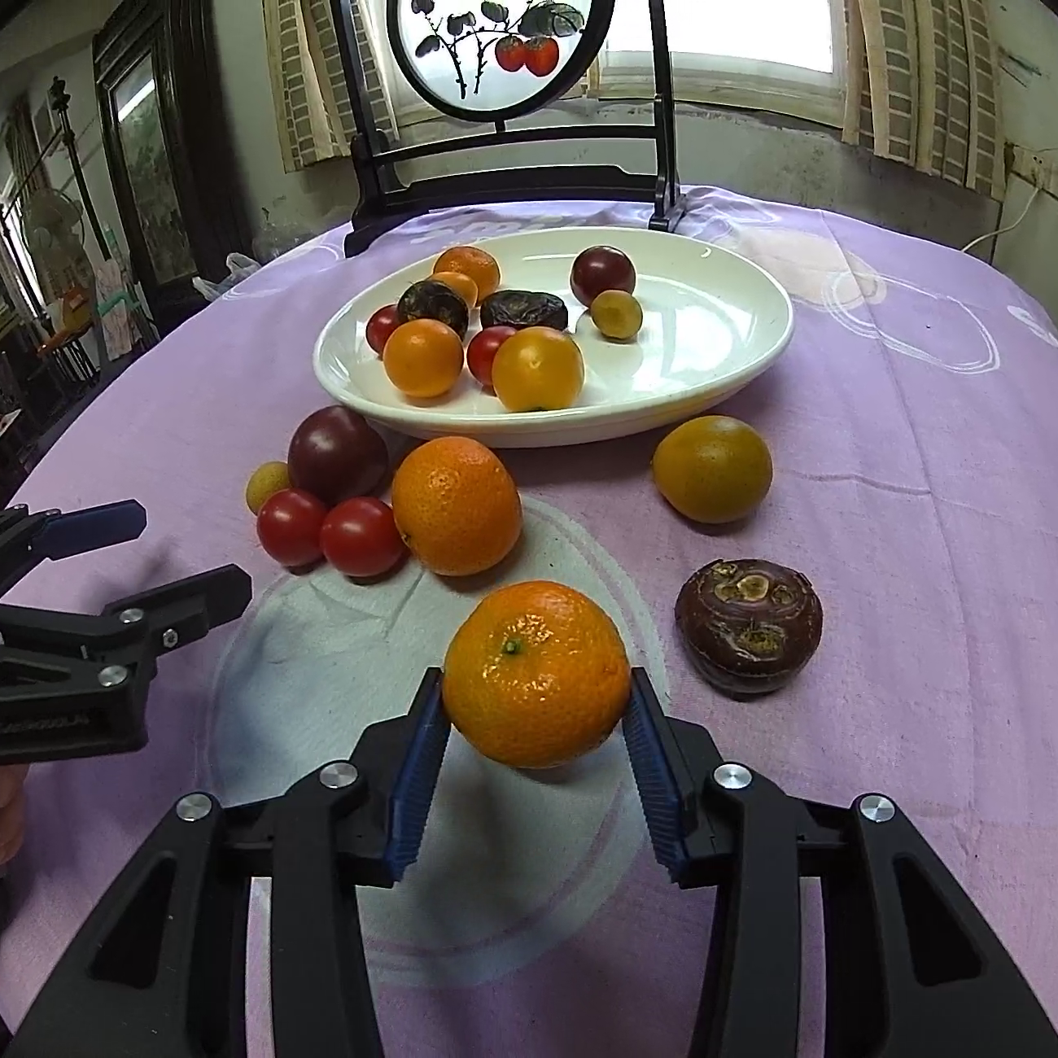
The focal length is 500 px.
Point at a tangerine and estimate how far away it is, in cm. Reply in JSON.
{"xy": [536, 666], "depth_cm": 9.9}
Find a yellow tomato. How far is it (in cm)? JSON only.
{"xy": [536, 365], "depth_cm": 17.8}
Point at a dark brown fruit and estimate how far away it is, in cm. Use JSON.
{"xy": [749, 618], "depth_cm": 12.1}
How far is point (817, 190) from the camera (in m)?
0.70
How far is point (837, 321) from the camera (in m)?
0.26
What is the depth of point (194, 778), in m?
0.13
